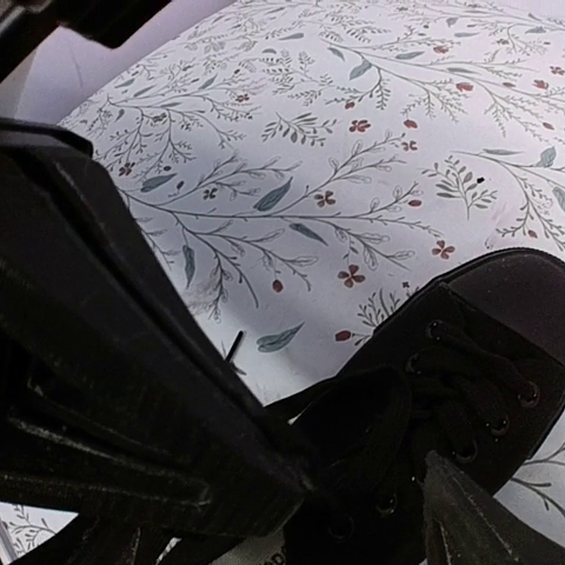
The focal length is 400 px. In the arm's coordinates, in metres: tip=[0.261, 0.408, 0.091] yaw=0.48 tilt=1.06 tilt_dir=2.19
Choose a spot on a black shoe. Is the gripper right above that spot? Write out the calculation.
Black shoe: pixel (466, 377)
Going straight down, the gripper lands at: (289, 485)
Gap right in the image ~ 0.056 m
Gap up in the image ~ 0.034 m
Image right, in the arm's axes = (cos(yaw), sin(yaw)) = (cos(0.48), sin(0.48)) = (0.887, 0.462)
Image up, in the arm's axes = (-sin(yaw), cos(yaw)) = (-0.462, 0.887)
Move = gap right * image right + gap up * image up = 0.056 * (0.887, 0.462) + 0.034 * (-0.462, 0.887) = (0.034, 0.056) m
New position = tip + move = (0.261, 0.408) + (0.034, 0.056) = (0.295, 0.464) m
Distance to move = sqrt(0.034**2 + 0.056**2) = 0.066 m
Lined up (within 0.02 m)? 0.066 >= 0.02, so no
